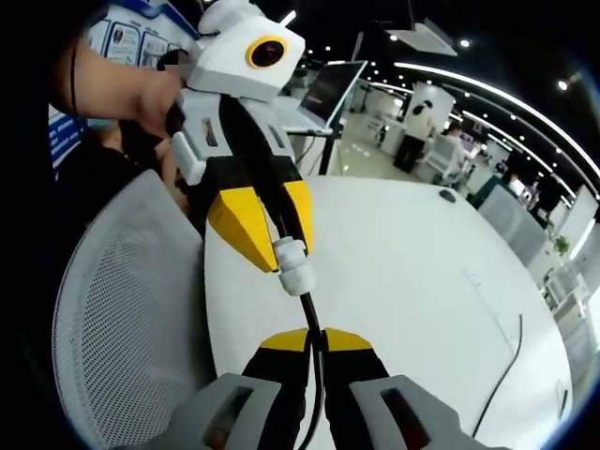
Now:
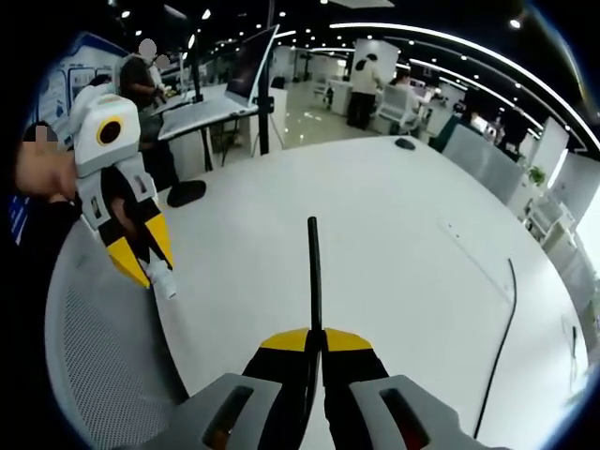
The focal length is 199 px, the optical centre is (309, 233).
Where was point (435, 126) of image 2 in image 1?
[475, 183]
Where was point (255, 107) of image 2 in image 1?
[330, 130]
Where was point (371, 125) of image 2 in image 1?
[415, 170]
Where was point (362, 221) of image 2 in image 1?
[403, 254]
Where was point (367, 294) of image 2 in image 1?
[399, 314]
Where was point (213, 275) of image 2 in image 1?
hidden
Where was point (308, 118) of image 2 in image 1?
[356, 151]
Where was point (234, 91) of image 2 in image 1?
[310, 109]
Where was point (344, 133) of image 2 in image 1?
[388, 173]
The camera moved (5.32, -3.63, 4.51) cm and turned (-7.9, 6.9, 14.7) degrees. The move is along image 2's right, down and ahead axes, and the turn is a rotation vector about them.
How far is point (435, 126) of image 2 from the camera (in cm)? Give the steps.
Match in image 1: (475, 183)
Lens distortion: too large to triangulate
Depth by eye ≈ 386.1 cm
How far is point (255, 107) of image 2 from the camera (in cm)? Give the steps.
Match in image 1: (330, 130)
Lens distortion: too large to triangulate
Depth by eye ≈ 42.3 cm
